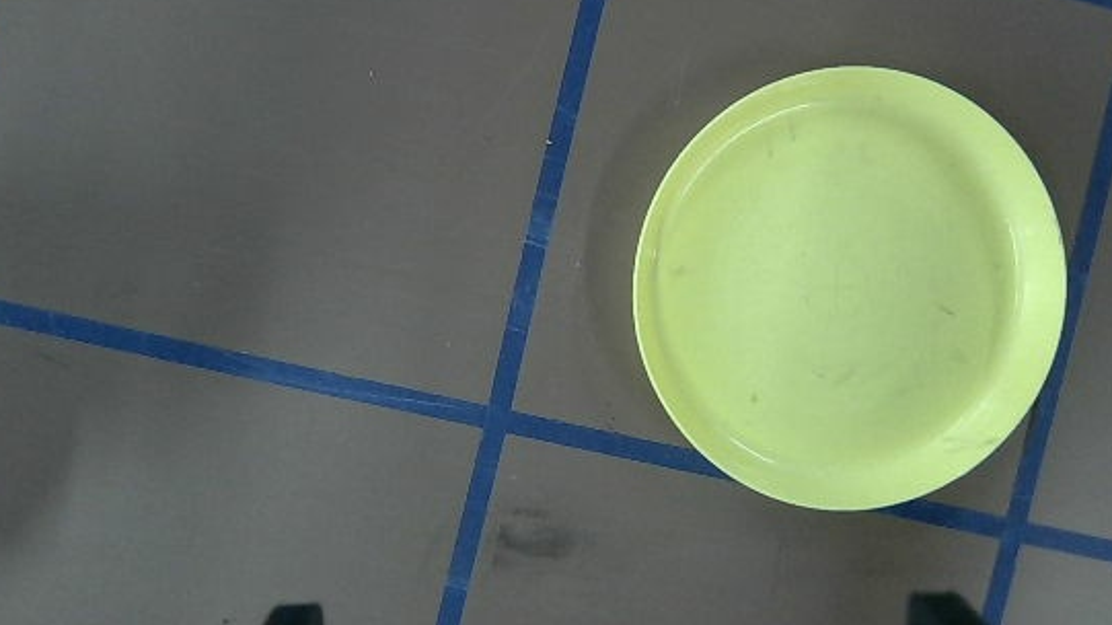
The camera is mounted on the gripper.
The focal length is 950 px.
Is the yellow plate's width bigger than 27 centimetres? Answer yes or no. No
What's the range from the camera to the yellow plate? 40.7 centimetres
